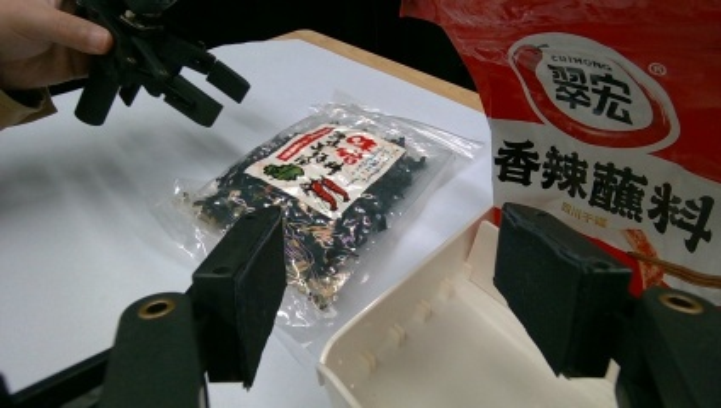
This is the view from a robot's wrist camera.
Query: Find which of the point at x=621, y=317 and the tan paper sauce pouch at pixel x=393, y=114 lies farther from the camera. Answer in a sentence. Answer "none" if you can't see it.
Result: none
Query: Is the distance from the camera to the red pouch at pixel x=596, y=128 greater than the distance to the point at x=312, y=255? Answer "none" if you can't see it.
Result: Nope
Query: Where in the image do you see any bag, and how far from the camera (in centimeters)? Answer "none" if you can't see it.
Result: x=315, y=187, 31.1 centimetres
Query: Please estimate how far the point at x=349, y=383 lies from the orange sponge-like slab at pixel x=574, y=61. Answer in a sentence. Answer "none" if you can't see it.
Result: none
